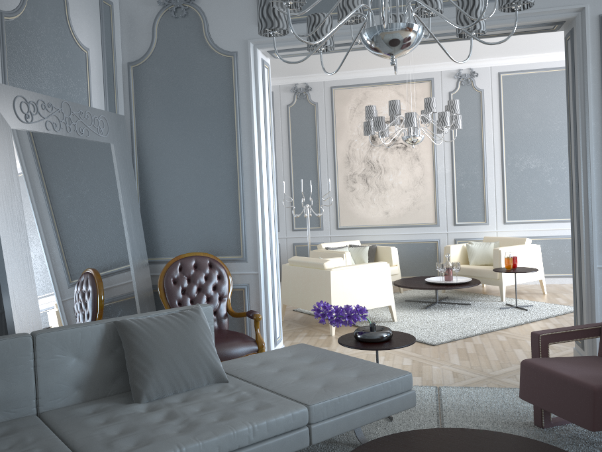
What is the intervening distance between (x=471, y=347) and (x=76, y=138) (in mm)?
3100

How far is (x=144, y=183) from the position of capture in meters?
4.19

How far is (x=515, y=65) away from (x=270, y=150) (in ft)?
13.9

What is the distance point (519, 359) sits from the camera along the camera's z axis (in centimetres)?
402

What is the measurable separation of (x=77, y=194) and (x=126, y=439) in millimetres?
1825

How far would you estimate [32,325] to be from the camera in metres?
2.86

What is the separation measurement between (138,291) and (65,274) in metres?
0.78

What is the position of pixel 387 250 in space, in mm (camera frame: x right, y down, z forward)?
(1003, 281, 6855)

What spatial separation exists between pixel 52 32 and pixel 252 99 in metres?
1.29

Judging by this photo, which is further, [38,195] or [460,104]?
[460,104]

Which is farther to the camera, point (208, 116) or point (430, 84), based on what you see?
point (430, 84)

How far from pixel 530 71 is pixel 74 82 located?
5.46 m

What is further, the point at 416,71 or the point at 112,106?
the point at 416,71

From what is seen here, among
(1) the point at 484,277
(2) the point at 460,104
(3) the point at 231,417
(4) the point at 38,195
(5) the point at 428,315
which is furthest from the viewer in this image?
(2) the point at 460,104

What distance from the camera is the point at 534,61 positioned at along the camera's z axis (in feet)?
22.9

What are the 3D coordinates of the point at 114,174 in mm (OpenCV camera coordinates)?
(-1231, -338, 3856)

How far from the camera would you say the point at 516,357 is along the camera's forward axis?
4.08m

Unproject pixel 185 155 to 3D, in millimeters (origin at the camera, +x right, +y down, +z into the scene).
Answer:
(-810, -496, 4111)

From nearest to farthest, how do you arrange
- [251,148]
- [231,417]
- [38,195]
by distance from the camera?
[231,417] < [38,195] < [251,148]

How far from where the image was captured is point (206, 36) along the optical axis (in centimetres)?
402

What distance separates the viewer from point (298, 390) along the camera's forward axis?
2428 millimetres

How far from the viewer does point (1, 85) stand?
2.88 m

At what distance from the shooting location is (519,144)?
23.2ft
